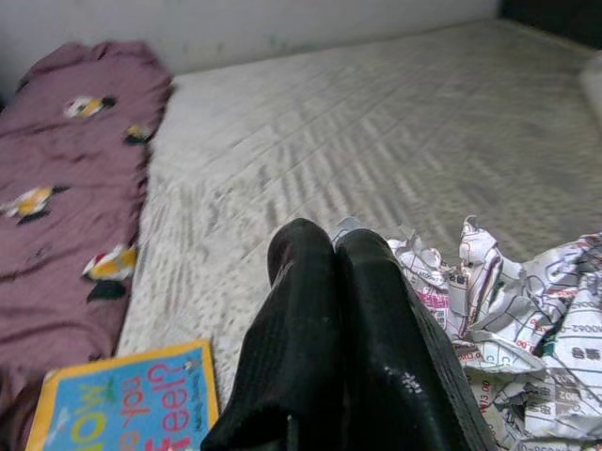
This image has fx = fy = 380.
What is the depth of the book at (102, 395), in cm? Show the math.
Physical size ~ 18.7 cm
Edges: (40, 395), (215, 395)
Size in pixels = 215 - 40 = 175 px
Depth = focal length * physical size / size in pixels = 380 * 18.7 / 175 = 40.6 cm
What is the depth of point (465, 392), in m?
0.065
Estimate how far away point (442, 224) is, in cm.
59.1
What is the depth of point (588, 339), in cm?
12.1
